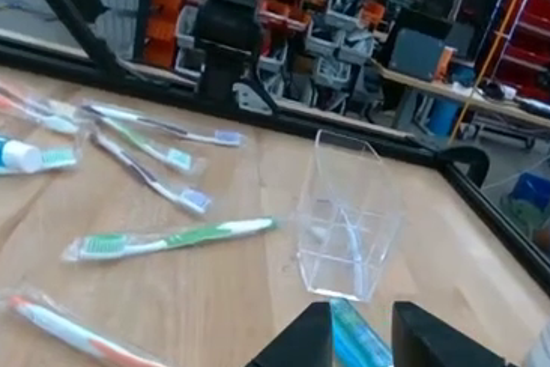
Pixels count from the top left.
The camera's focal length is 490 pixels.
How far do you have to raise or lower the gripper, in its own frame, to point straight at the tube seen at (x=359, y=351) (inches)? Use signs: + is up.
-4.9
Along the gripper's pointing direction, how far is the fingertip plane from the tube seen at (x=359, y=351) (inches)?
6.8
